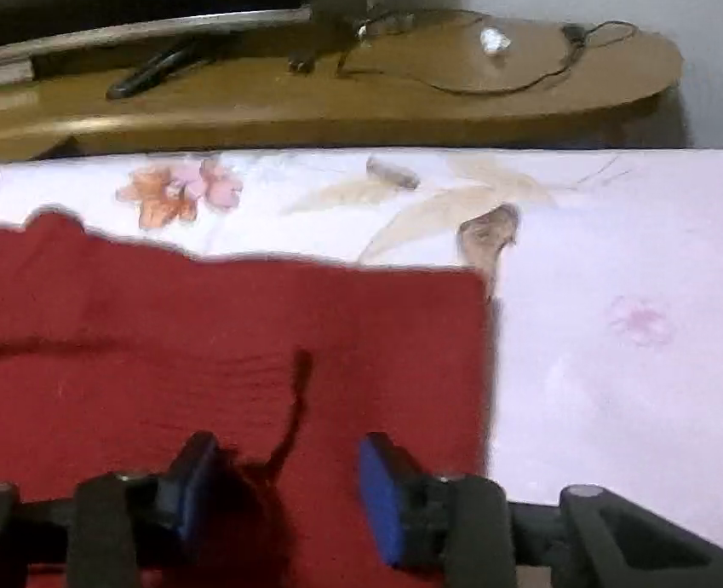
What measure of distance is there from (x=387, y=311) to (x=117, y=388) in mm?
93

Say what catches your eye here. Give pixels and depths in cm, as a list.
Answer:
- wooden TV bench [312, 98]: 65.4 cm

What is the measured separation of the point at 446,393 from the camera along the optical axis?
7.54 inches

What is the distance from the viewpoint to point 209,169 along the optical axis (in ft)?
1.076

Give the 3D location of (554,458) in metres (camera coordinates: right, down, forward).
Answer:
(0.057, 0.047, 0.175)

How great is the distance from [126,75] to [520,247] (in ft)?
2.155

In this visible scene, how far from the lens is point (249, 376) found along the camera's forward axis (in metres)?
0.178

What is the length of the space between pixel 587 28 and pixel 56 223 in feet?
2.882

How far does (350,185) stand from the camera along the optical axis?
0.308 meters

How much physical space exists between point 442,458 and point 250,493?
2.17 inches

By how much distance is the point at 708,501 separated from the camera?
0.159 m

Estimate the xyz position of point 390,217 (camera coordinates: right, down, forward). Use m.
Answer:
(0.013, -0.034, 0.282)

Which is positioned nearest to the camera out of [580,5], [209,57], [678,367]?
[678,367]

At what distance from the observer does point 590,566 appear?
7.2 centimetres

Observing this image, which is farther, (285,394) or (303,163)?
(303,163)

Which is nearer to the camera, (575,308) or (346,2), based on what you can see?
(575,308)

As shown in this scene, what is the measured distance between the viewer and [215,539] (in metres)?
0.137

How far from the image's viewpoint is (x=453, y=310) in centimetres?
22.0
